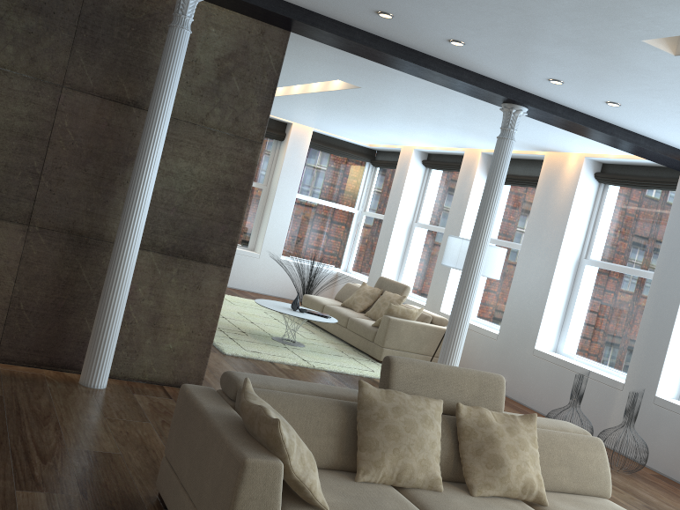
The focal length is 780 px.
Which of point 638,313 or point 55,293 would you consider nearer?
point 55,293

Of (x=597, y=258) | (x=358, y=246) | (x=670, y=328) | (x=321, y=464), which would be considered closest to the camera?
(x=321, y=464)

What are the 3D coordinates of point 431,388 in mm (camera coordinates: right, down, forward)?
(487, 716, 4217)

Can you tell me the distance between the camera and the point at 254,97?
5.99m

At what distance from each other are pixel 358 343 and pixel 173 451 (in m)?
6.32

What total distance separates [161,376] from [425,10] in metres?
3.31

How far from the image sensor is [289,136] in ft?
43.9

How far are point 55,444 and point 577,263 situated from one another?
6.84 m

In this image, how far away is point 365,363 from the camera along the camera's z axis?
9236mm

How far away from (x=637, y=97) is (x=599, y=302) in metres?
3.70

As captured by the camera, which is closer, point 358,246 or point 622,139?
point 622,139

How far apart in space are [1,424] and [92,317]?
1459mm

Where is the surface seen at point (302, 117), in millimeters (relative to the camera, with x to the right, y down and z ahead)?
(-588, -2155, 12188)

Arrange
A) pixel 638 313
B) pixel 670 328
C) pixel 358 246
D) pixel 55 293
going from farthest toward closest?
pixel 358 246
pixel 638 313
pixel 670 328
pixel 55 293

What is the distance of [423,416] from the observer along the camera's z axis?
13.0 ft

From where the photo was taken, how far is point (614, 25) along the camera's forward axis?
4366 millimetres

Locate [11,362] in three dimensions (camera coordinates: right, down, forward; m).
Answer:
(-2.34, 0.77, 5.50)

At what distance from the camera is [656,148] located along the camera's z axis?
7265 mm

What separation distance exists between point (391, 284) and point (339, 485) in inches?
294

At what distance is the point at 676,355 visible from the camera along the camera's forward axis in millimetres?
7776

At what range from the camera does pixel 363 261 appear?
46.3 feet

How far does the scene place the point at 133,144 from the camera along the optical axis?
18.5 feet

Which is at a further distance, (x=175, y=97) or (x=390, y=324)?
(x=390, y=324)
